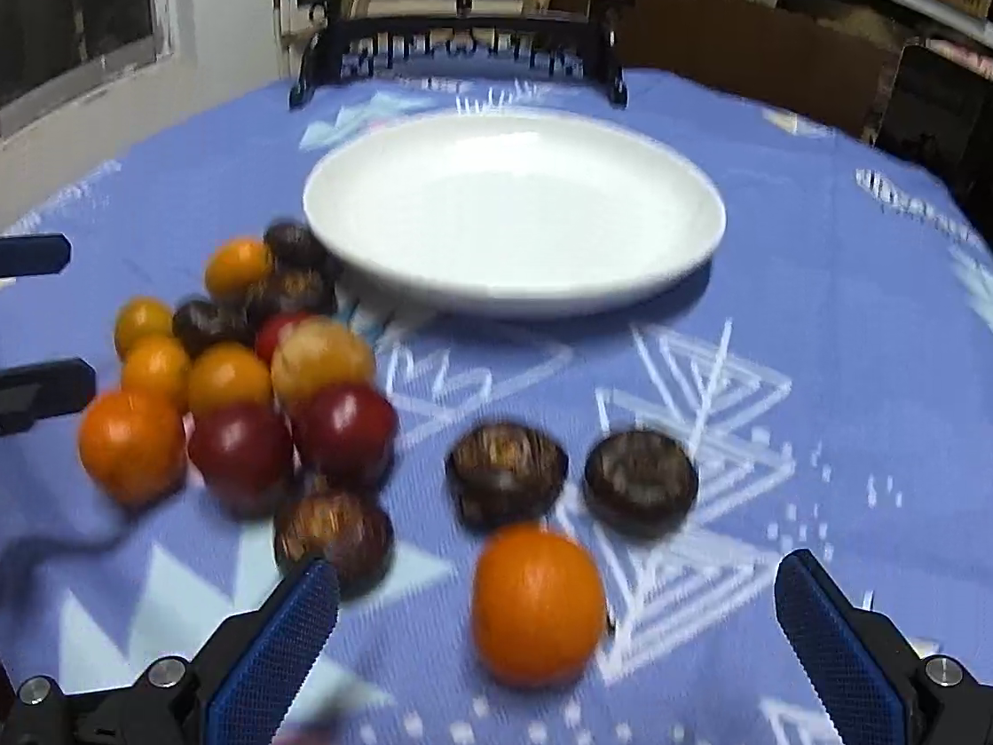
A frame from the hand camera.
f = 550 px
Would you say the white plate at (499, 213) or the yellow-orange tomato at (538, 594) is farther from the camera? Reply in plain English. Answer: Of the white plate at (499, 213) and the yellow-orange tomato at (538, 594), the one with the larger depth is the white plate.
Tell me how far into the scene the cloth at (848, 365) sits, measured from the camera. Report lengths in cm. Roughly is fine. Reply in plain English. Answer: Looking through the camera, the cloth at (848, 365) is about 27 centimetres away.
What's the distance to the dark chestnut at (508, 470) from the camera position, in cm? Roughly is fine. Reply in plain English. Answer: The range from the camera to the dark chestnut at (508, 470) is 18 centimetres.
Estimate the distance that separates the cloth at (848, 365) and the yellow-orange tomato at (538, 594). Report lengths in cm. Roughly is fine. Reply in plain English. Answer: The actual distance between the cloth at (848, 365) and the yellow-orange tomato at (538, 594) is close to 23 centimetres.
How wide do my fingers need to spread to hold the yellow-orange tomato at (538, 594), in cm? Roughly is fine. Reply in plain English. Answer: Side to side, the width of the yellow-orange tomato at (538, 594) is about 3 centimetres.
